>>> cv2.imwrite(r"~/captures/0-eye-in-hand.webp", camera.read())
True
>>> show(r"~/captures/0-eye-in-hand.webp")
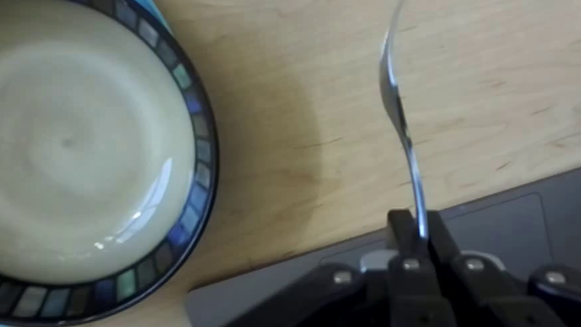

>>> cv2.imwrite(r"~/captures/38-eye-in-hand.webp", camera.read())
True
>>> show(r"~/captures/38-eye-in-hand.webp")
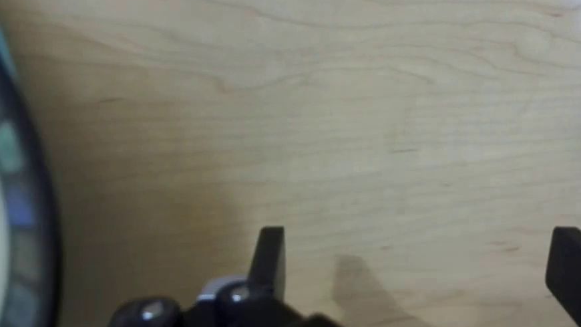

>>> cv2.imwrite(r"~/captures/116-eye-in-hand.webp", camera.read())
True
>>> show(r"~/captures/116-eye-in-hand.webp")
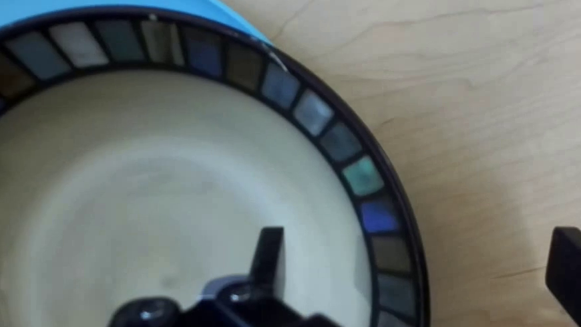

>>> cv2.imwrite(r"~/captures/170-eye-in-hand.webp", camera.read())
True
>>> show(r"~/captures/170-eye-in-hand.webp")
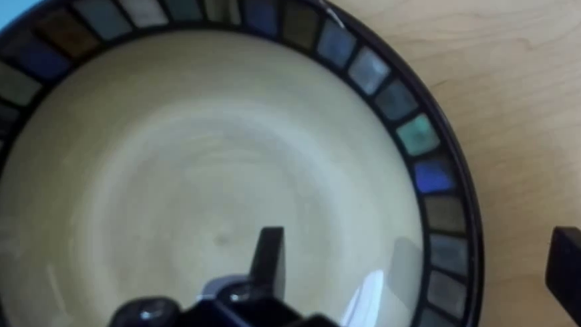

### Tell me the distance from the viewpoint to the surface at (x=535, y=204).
~20.6 cm.

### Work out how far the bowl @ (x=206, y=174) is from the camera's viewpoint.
~21.5 cm.

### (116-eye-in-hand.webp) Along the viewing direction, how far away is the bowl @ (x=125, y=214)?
~20.9 cm.

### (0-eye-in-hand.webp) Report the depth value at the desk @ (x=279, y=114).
~32.8 cm.

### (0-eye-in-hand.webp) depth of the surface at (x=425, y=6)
~31.7 cm.

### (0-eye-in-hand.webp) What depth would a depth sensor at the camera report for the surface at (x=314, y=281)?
~11.7 cm.

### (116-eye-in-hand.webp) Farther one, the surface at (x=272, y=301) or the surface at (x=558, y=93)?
The surface at (x=558, y=93).

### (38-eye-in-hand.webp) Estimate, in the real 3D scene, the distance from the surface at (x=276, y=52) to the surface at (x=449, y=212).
~10.3 cm.

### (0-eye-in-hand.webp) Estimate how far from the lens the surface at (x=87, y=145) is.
~31.9 cm.

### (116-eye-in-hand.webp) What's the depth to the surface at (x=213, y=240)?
~20.8 cm.

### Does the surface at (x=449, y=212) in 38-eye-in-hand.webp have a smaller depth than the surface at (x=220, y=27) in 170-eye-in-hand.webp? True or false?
False.

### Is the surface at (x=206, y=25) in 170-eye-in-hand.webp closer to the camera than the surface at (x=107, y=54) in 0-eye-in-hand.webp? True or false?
True.

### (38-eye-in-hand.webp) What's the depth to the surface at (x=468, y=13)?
~22.1 cm.

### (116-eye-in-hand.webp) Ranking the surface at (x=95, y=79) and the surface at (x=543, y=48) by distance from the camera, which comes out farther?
The surface at (x=543, y=48).

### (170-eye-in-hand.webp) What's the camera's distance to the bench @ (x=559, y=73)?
~20.4 cm.

